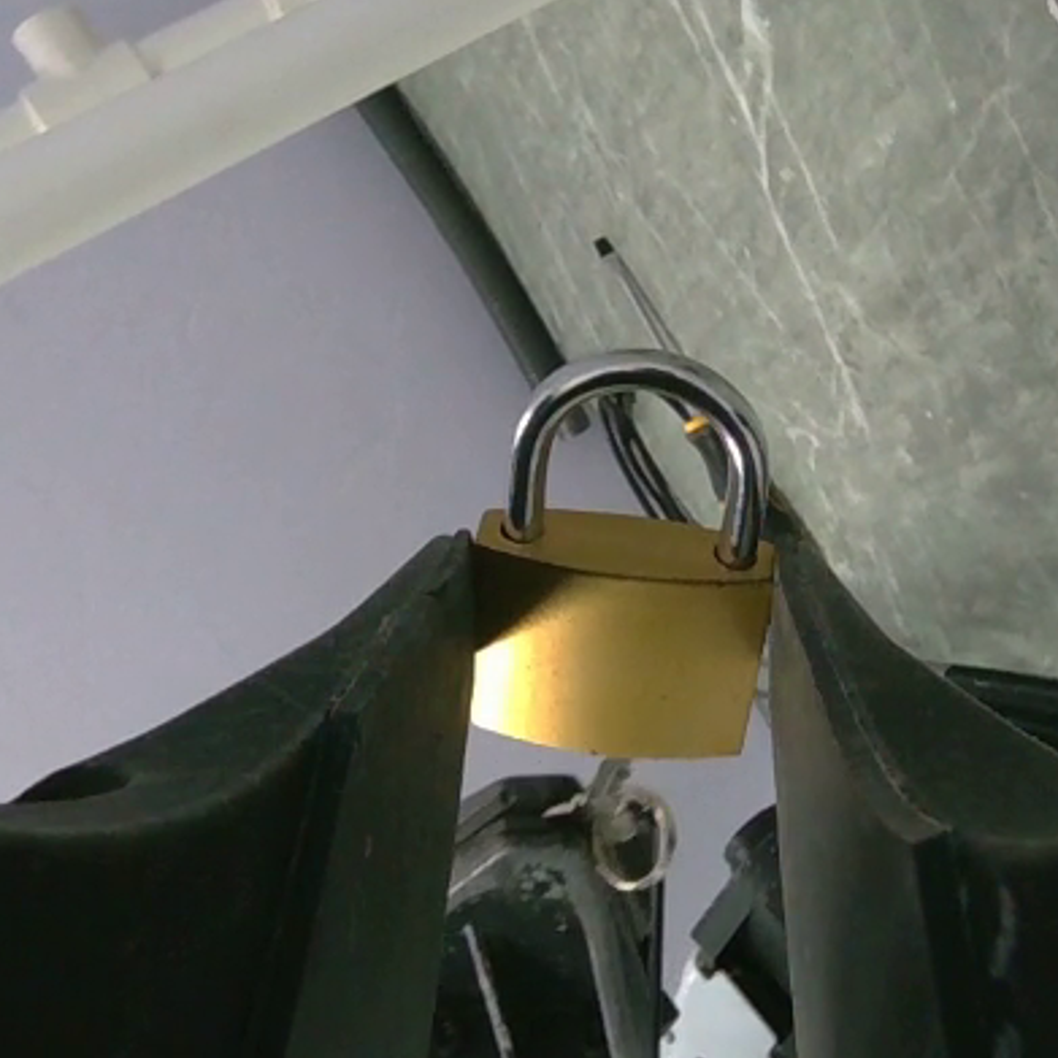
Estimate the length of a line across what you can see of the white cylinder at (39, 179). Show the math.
True span: about 2.4 cm
Endpoints: (22, 144), (72, 244)
Apparent span = sqrt((72 - 22)^2 + (244 - 144)^2) = 112 px
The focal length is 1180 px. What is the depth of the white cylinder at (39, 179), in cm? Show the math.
Distance = focal length * true span / apparent span = 1180 * 2.4 / 112 = 25.3 cm
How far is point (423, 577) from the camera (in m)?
0.12
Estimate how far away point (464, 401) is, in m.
0.75
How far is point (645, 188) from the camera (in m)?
0.51
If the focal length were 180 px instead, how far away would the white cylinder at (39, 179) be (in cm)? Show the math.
Distance = focal length * true span / apparent span = 180 * 2.4 / 112 = 3.9 cm
